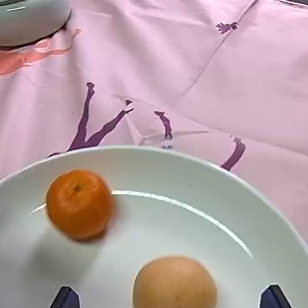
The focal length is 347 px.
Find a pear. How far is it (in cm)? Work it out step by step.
Position in the image: (175, 296)
Opposite edges: (133, 284), (215, 306)
Apparent size = √((215 - 133)² + (306 - 284)²) = 85 px
True size ≈ 4.7 cm
Depth = focal length × true size / apparent size = 347 × 4.7 / 85 = 19.2 cm
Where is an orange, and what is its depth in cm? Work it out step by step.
Position in the image: (80, 203)
Opposite edges: (47, 188), (112, 220)
Apparent size = √((112 - 47)² + (220 - 188)²) = 72 px
True size ≈ 4.7 cm
Depth = focal length × true size / apparent size = 347 × 4.7 / 72 = 22.7 cm
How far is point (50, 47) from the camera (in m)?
0.415
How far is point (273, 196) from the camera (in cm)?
25.3
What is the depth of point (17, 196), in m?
0.231
